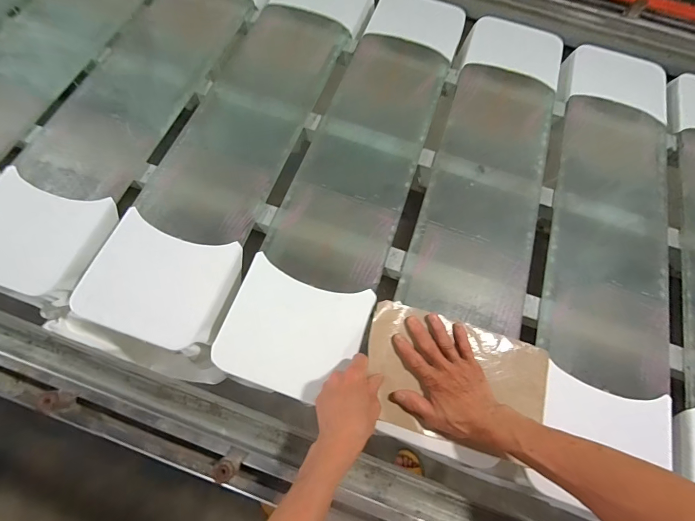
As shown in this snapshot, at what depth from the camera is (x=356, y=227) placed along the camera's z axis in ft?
1.831

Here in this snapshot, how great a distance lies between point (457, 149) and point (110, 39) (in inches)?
29.82

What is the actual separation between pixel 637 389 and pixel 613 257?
211 mm

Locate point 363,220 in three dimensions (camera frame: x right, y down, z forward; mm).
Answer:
(27, -68, 565)

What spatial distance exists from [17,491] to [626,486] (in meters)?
1.553

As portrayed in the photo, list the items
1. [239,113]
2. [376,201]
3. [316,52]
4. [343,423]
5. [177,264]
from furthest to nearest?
1. [316,52]
2. [239,113]
3. [376,201]
4. [177,264]
5. [343,423]

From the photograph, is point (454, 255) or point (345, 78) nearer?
point (454, 255)

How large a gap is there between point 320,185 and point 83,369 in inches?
17.54

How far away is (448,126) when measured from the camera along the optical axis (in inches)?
26.02

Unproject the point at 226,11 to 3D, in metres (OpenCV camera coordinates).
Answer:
(-0.272, -0.558, 0.745)

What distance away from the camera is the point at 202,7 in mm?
745

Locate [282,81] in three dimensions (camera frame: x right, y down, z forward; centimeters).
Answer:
(-13.2, -36.8, 68.1)

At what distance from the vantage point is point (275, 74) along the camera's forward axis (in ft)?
2.253

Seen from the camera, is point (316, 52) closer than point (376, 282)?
No

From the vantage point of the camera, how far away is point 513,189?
0.609 m

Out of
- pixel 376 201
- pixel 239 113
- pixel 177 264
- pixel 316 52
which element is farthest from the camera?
pixel 316 52

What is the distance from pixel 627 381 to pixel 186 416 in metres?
0.641

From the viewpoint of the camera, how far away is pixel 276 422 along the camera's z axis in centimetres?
45.5

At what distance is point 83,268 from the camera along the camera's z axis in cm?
52.0

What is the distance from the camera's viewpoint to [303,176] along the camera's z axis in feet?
1.941

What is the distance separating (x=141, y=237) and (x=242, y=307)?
0.205 metres

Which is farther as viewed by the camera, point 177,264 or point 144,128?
point 144,128

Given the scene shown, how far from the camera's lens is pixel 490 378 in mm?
489
